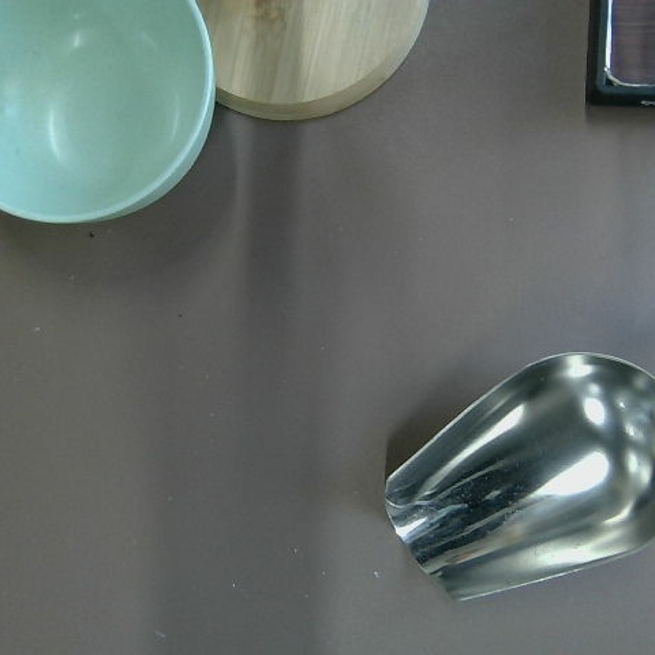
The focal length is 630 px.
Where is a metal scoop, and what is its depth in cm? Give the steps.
Location: (549, 471)
Opposite edges: (573, 354), (637, 547)
Apparent size = √((637 - 573)² + (547 - 354)²) = 203 px
Actual size ≈ 9.3 cm
Distance from the camera = focal length × actual size / apparent size = 630 × 9.3 / 203 = 28.9 cm
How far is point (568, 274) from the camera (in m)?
0.329
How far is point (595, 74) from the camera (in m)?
0.325
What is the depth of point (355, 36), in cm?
32.8
